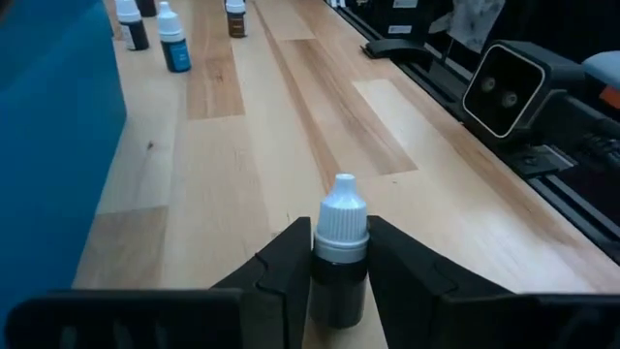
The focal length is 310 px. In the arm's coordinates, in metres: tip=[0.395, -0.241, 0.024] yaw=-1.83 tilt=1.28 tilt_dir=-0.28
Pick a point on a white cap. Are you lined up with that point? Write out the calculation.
White cap: at (341, 209)
Going straight down, the gripper lands at: (341, 232)
Offset right in the image: about -0.003 m
Offset up in the image: about -0.008 m (measured in the arm's xy plane; from this camera angle, the point appears above the landing spot)
Image right, in the arm's axes = (cos(yaw), sin(yaw)) = (cos(-1.83), sin(-1.83)) = (-0.256, -0.967)
Image up, in the arm's axes = (-sin(yaw), cos(yaw)) = (0.967, -0.256)
Move = offset right * image right + offset up * image up = -0.003 * (-0.256, -0.967) + (-0.008) * (0.967, -0.256) = (-0.007, 0.005) m
New position = tip + move = (0.395, -0.241) + (-0.007, 0.005) = (0.388, -0.236) m
Length of the move = sqrt((-0.007)^2 + 0.005^2) = 0.009 m
Lined up (within 0.02 m)? 0.009 < 0.02, so yes
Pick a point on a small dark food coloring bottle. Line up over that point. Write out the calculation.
Small dark food coloring bottle: at (337, 281)
Going straight down, the gripper lands at: (341, 232)
Offset right in the image: about -0.002 m
Offset up in the image: about -0.019 m
Image right, in the arm's axes = (cos(yaw), sin(yaw)) = (cos(-1.83), sin(-1.83)) = (-0.256, -0.967)
Image up, in the arm's axes = (-sin(yaw), cos(yaw)) = (0.967, -0.256)
Move = offset right * image right + offset up * image up = -0.002 * (-0.256, -0.967) + (-0.019) * (0.967, -0.256) = (-0.018, 0.007) m
New position = tip + move = (0.395, -0.241) + (-0.018, 0.007) = (0.377, -0.234) m
Length of the move = sqrt((-0.018)^2 + 0.007^2) = 0.019 m
Lined up to begin with (within 0.02 m)? 0.019 < 0.02, so yes
